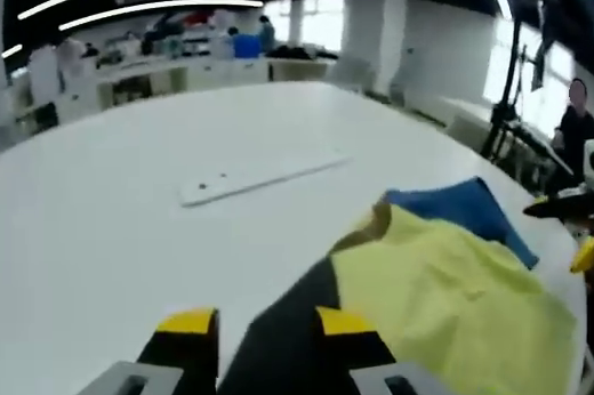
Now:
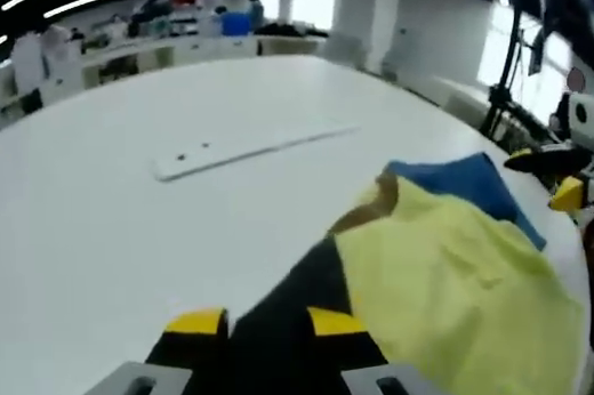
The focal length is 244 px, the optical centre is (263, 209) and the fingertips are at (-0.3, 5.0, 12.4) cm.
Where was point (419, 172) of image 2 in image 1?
[412, 200]
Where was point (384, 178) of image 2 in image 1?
[379, 206]
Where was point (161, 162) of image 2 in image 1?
[182, 190]
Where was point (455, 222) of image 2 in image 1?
[444, 243]
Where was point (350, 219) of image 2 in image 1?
[346, 242]
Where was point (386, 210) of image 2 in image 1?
[378, 234]
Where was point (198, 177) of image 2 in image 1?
[215, 205]
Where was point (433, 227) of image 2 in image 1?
[422, 248]
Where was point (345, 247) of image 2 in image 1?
[340, 265]
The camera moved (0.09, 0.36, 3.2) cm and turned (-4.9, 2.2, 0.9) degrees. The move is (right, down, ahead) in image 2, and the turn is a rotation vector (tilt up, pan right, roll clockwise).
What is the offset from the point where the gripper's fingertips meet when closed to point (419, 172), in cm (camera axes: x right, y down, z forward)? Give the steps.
Match in image 1: (412, 200)
Lens distortion: too large to triangulate
Estimated depth ~ 23.1 cm
Right of the camera ~ 17.6 cm
Down from the camera ~ -4.1 cm
From the fingertips = (right, down, depth) - fingertips = (17.6, -4.1, 23.1) - (-0.3, 5.0, 12.4) = (17.9, -9.1, 10.7) cm
Would closing now pinch that exact spot? no
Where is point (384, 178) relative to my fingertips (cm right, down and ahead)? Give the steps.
Match in image 1: (379, 206)
Lens distortion: large, but it has little effect on this depth
With the camera's turn undone = (379, 206) rotated by (4.9, -2.2, -0.9) degrees = (368, 184)
Shift in x = 368 - 384 = -16 px
Pixels from centre = 368 - 263 = 105 px
Depth = (focal length * move right - pixels from centre * move ahead) / shift = (244 * 0.09 - 105 * 3.2) / (-16) = (21.96 - 336) / (-16) = -314.04 / (-16) = 19.6 cm
Right of the camera ~ 10.8 cm
Down from the camera ~ -2.7 cm
From the fingertips = (right, down, depth) - fingertips = (10.8, -2.7, 19.6) - (-0.3, 5.0, 12.4) = (11.1, -7.7, 7.2) cm
Would closing now pinch that exact spot? no
